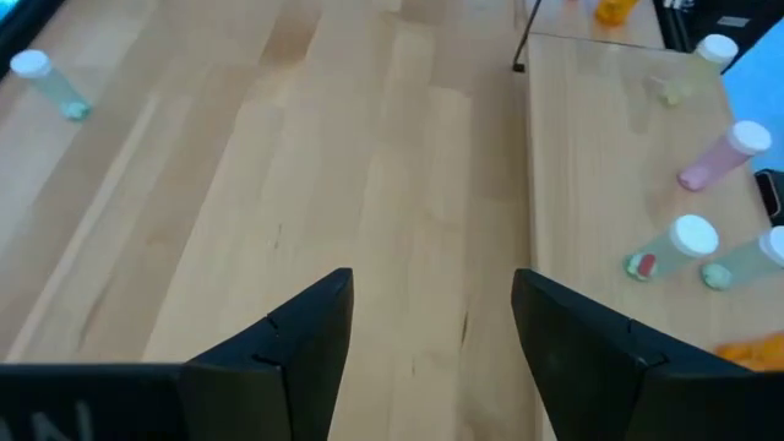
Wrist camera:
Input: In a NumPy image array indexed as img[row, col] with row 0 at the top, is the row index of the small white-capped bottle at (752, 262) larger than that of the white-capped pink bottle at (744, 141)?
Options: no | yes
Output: yes
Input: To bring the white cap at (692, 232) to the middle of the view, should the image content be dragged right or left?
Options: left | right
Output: left
